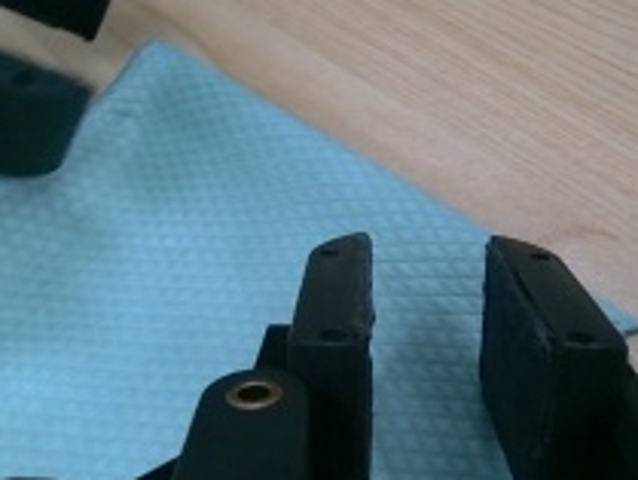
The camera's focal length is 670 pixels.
What's the depth of pixel (x=300, y=160) in this frame, in inches?
Answer:
5.6 in
Quick one: depth of the cloth @ (x=108, y=319), in inches?
Answer:
5.2 in
how much further is pixel (x=172, y=169) than pixel (x=383, y=353) from the cam
Give it in inches.
Answer:
1.9 in
Estimate how far from the lens pixel (x=270, y=191) is. Give it in inches.
Answer:
5.5 in
Hey, which is nearer the camera, pixel (x=523, y=273) or pixel (x=248, y=65)?
Answer:
pixel (x=523, y=273)
How far does the cloth @ (x=108, y=319) sit from pixel (x=523, y=273), in inches?
Answer:
3.3 in
Estimate, in the real 3D scene, the distance from pixel (x=383, y=353) to pixel (x=557, y=249). Give it in inches.
Answer:
1.8 in
